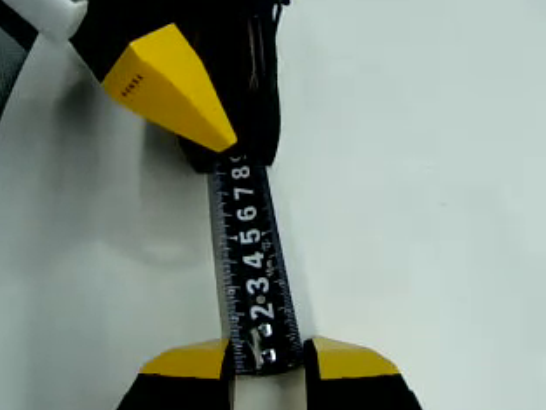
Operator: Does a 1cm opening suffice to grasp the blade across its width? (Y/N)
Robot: N.
